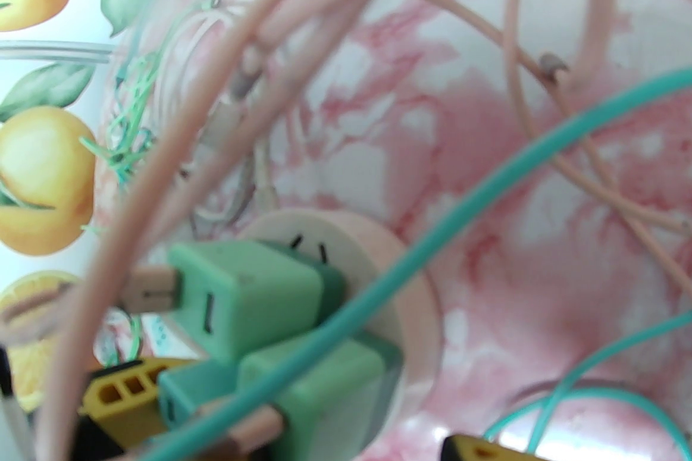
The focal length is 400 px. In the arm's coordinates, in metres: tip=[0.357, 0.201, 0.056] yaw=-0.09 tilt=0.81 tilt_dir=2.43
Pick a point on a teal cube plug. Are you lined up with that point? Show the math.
Teal cube plug: pixel (247, 295)
Where the gripper would land if lowered straight down: (471, 392)
Gap right in the image ≈ -0.028 m
Gap up in the image ≈ 0.042 m
Image right, in the arm's axes = (cos(yaw), sin(yaw)) = (cos(-0.09), sin(-0.09)) = (0.996, -0.090)
Image up, in the arm's axes = (-sin(yaw), cos(yaw)) = (0.090, 0.996)
Move = gap right * image right + gap up * image up = -0.028 * (0.996, -0.090) + 0.042 * (0.090, 0.996) = (-0.024, 0.044) m
Target = tip + move = (0.357, 0.201) + (-0.024, 0.044) = (0.333, 0.245) m
Distance to move = sqrt((-0.024)^2 + 0.044^2) = 0.050 m
Lined up (within 0.02 m)? 0.050 >= 0.02, so no
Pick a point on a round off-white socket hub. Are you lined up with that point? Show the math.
Round off-white socket hub: pixel (355, 244)
Where the gripper would land if lowered straight down: (471, 392)
Gap right in the image ≈ -0.031 m
Gap up in the image ≈ 0.053 m
Image right, in the arm's axes = (cos(yaw), sin(yaw)) = (cos(-0.09), sin(-0.09)) = (0.996, -0.090)
Image up, in the arm's axes = (-sin(yaw), cos(yaw)) = (0.090, 0.996)
Move = gap right * image right + gap up * image up = -0.031 * (0.996, -0.090) + 0.053 * (0.090, 0.996) = (-0.026, 0.056) m
Target = tip + move = (0.357, 0.201) + (-0.026, 0.056) = (0.331, 0.257) m
Distance to move = sqrt((-0.026)^2 + 0.056^2) = 0.062 m
Lined up (within 0.02 m)? 0.062 >= 0.02, so no
